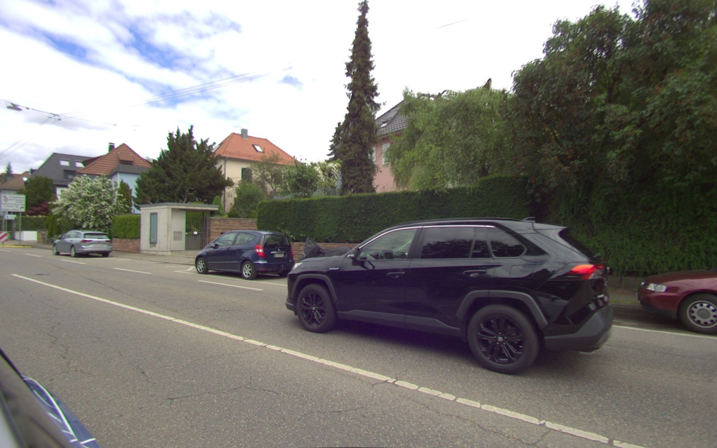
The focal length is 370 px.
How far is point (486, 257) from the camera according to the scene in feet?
15.4

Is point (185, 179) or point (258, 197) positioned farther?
point (185, 179)

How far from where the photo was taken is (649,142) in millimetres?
8668

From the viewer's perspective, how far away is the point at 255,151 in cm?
3997

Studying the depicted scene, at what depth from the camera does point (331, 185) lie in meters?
35.8

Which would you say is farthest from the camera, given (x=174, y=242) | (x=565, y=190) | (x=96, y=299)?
(x=174, y=242)

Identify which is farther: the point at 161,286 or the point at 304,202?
the point at 304,202

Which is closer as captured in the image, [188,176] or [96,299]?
[96,299]

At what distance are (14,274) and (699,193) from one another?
65.9ft

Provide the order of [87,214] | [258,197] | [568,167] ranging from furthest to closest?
[87,214], [258,197], [568,167]

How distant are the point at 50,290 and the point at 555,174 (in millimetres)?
13204

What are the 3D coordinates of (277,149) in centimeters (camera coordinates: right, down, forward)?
(-872, -813, 4288)

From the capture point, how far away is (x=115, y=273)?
44.6ft

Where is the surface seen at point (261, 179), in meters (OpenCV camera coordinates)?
(-8.65, -3.98, 35.22)

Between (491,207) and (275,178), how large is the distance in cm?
2735

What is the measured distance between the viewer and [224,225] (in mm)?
23875

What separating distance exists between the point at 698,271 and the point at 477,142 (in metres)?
9.00

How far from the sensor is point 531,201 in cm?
1059

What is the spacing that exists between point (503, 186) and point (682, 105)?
4499 mm

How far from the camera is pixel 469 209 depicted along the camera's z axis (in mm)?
11441

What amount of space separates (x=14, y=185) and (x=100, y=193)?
53301 mm

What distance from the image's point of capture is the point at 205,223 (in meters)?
24.1

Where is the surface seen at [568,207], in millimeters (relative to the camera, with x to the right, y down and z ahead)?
(5625, -404, 9741)
